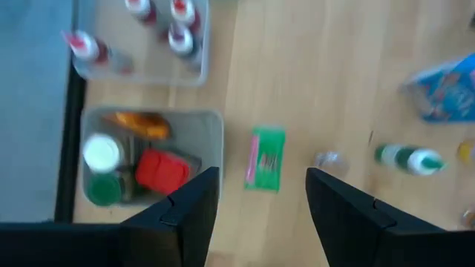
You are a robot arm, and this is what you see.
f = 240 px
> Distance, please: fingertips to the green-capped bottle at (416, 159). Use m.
approx. 0.271 meters
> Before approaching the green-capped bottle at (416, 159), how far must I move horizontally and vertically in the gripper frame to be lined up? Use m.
0.203 meters right and 0.070 meters down
